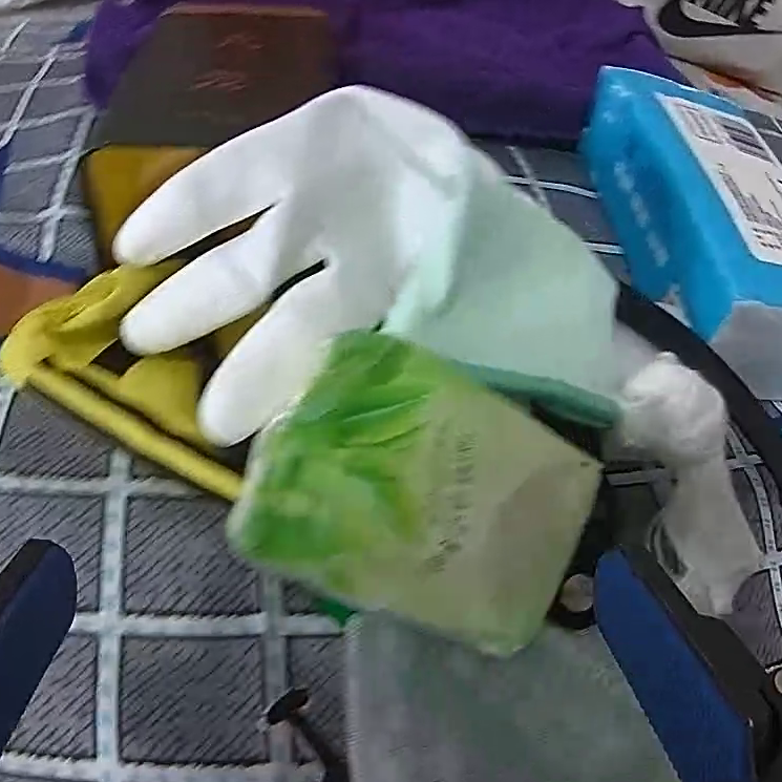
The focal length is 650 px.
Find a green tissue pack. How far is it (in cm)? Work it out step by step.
Position in the image: (411, 491)
Edge pixels: (368, 609), (465, 371)
Size in pixels = √((465 - 368)² + (609 - 371)²) = 257 px
True size ≈ 5.7 cm
Depth = focal length · true size / size in pixels = 650 · 5.7 / 257 = 14.4 cm
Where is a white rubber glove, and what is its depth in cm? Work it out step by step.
Position in the image: (359, 178)
Edge pixels: (163, 351), (428, 110)
Size in pixels = √((428 - 163)² + (351 - 110)²) = 358 px
True size ≈ 10.0 cm
Depth = focal length · true size / size in pixels = 650 · 10.0 / 358 = 18.2 cm
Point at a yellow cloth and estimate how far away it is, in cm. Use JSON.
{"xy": [62, 350], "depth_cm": 17.3}
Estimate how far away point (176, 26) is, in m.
0.232
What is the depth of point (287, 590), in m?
0.162
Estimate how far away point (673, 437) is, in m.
0.162
